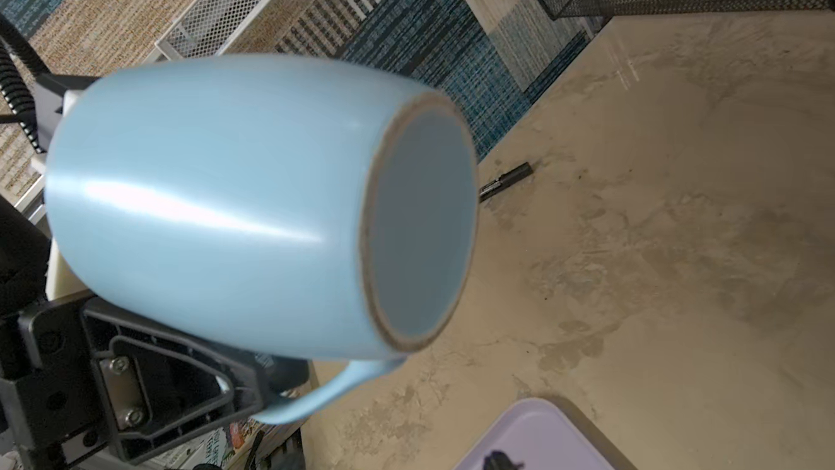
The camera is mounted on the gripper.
Which way should the camera turn, right or left, for the light blue mug to leave the frame before whatever is at the centre of the current view does? right
What sign is the light blue mug's horizontal offset from centre if rightward counts as positive, positive or negative? negative
